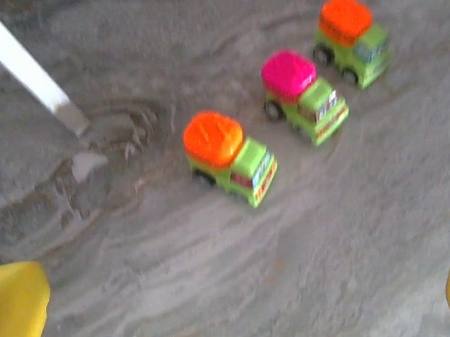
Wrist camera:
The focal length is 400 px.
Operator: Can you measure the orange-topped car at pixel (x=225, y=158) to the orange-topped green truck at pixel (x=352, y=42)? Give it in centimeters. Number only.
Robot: 10.5
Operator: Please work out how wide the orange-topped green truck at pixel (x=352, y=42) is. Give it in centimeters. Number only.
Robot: 5.2
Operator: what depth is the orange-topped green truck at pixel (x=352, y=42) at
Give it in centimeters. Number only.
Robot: 23.7
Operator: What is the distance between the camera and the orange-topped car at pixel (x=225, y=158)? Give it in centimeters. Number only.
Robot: 20.3
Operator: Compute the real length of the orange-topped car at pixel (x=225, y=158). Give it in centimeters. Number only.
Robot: 5.5
